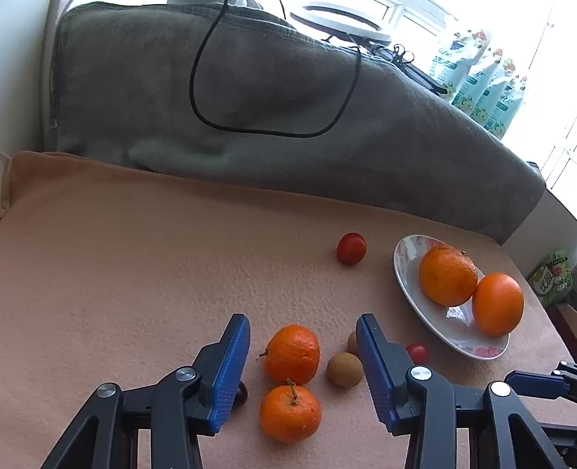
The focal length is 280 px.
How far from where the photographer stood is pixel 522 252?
546mm

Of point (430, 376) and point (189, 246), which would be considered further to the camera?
point (189, 246)

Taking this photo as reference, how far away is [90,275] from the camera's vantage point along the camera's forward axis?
0.582 feet

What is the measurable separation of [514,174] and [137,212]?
561 mm

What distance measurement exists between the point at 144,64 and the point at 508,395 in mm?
342

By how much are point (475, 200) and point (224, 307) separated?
423 millimetres

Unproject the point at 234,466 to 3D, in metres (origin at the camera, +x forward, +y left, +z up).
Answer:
(0.115, 0.033, -0.130)

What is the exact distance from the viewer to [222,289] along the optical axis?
0.702 feet

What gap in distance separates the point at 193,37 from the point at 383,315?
32.1 centimetres

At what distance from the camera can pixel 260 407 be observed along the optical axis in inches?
5.42

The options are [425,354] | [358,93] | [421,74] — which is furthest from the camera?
[421,74]

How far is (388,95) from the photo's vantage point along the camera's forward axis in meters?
0.264

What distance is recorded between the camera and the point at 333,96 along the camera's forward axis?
0.259 metres

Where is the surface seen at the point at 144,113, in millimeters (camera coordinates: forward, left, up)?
(247, 154, 129)

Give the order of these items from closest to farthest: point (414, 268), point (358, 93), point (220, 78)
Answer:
point (220, 78) < point (358, 93) < point (414, 268)

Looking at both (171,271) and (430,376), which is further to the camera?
(171,271)

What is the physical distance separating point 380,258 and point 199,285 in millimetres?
203

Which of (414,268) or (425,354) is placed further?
(414,268)

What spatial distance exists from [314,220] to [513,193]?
1.303 ft

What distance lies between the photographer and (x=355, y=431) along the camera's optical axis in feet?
0.489

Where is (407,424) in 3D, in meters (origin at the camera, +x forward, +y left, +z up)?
(0.059, -0.033, -0.053)

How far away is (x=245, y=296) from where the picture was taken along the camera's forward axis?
216 millimetres

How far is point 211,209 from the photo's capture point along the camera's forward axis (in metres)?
0.279
